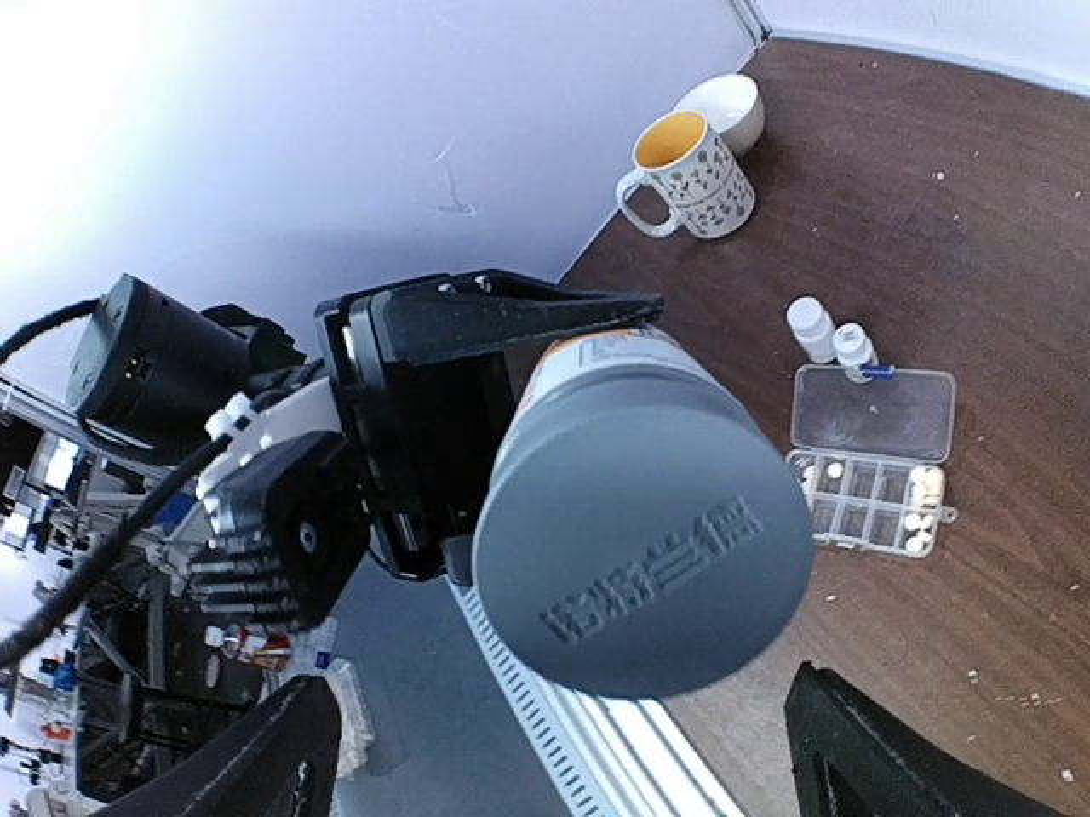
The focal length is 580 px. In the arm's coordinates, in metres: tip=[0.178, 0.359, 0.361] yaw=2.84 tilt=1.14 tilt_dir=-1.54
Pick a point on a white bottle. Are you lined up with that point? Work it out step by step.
White bottle: at (808, 319)
Going straight down, the gripper lands at: (859, 715)
Error right in the picture ~ 0.042 m (measured in the arm's xy plane; from this camera angle, the point appears left of the landing spot)
Error up in the picture ~ 0.285 m
Picture right, in the arm's axes = (cos(yaw), sin(yaw)) = (cos(2.84), sin(2.84)) = (-0.955, 0.297)
Picture up, in the arm's axes = (-sin(yaw), cos(yaw)) = (-0.297, -0.955)
Move = error right * picture right + error up * picture up = 0.042 * (-0.955, 0.297) + 0.285 * (-0.297, -0.955) = (-0.125, -0.260) m
New position = tip + move = (0.178, 0.359) + (-0.125, -0.260) = (0.053, 0.099) m
Distance to move = sqrt((-0.125)**2 + (-0.260)**2) = 0.288 m
Lined up (within 0.02 m)? 0.288 >= 0.02, so no
